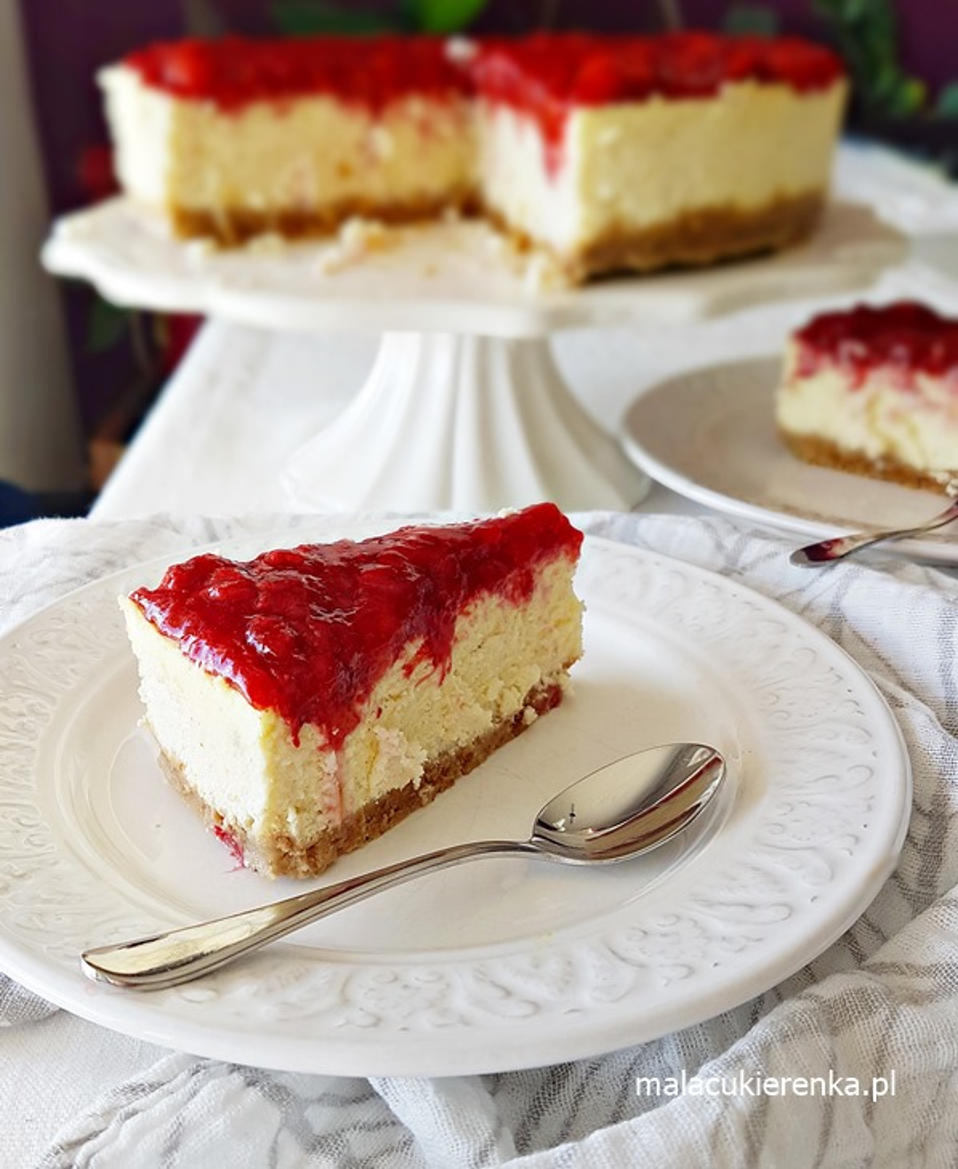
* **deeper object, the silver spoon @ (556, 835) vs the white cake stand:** the white cake stand
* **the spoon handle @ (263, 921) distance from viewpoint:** 40.5cm
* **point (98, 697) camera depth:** 47.0cm
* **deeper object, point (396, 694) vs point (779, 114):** point (779, 114)
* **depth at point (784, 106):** 64.7cm
